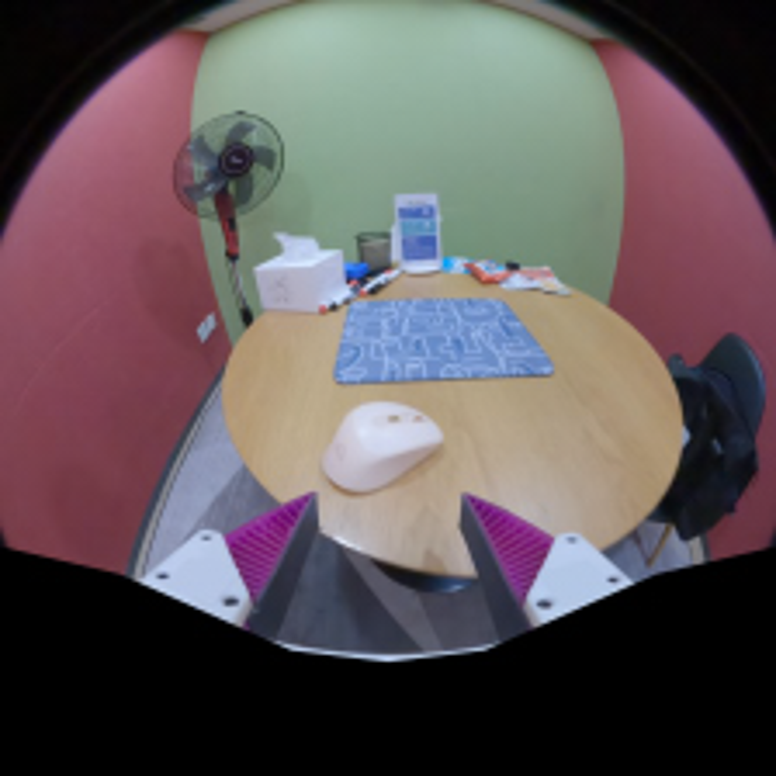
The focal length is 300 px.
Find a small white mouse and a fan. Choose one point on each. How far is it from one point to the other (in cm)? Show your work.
Small white mouse: at (375, 441), depth ≈ 24.8 cm
Fan: at (233, 164), depth ≈ 69.6 cm
Gap in the image plane ≈ 93.9 cm
Depth gap = 69.6 - 24.8 = 44.8 cm
Distance = √(gap in the image plane² + depth gap²) = √(93.9² + 44.8²) = 104.0 cm
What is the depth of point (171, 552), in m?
0.785
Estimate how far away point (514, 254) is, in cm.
139.7
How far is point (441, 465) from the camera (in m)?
0.272
